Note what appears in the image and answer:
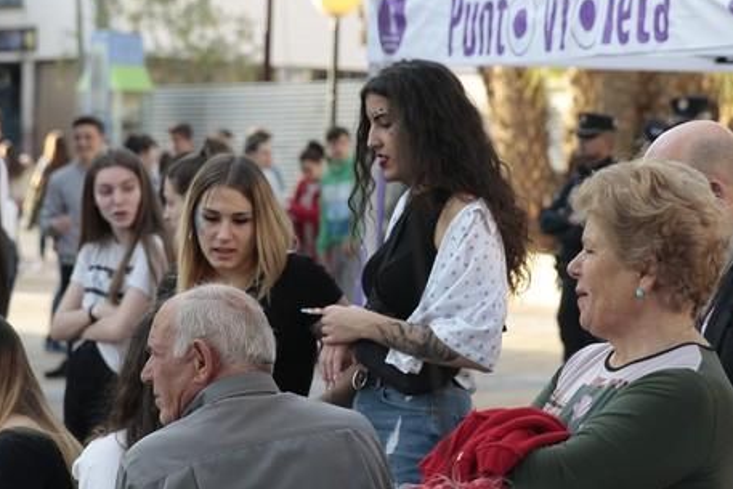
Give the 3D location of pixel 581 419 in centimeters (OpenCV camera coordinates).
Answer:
(38, 31, 303)

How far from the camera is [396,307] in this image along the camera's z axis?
4.58 m

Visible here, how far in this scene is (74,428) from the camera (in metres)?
6.35

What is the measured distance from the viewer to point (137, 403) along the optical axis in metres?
4.25

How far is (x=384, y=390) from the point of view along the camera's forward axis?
14.9ft

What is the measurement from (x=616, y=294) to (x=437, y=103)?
1.66 meters

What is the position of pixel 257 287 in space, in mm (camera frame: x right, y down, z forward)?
(-316, 126, 4997)

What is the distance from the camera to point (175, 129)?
16479mm

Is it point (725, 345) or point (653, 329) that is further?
point (725, 345)

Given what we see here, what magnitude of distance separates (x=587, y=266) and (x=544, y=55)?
3.99 m

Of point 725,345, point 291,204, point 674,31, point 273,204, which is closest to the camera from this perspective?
point 725,345

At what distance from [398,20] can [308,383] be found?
9.88 feet

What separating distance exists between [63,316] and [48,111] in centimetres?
4127

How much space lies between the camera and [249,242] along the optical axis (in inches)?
199

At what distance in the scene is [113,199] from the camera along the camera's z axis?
6.64 meters

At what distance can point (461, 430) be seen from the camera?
121 inches

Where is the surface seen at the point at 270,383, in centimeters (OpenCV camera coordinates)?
(-19, 27, 338)

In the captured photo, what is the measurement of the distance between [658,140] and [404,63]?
985mm

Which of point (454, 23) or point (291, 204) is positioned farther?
point (291, 204)

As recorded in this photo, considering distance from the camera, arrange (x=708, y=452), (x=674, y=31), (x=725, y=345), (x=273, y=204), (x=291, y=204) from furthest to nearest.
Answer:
(x=291, y=204)
(x=674, y=31)
(x=273, y=204)
(x=725, y=345)
(x=708, y=452)

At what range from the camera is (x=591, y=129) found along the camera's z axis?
396 inches

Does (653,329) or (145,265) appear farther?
(145,265)

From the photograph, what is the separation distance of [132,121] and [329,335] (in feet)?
86.3
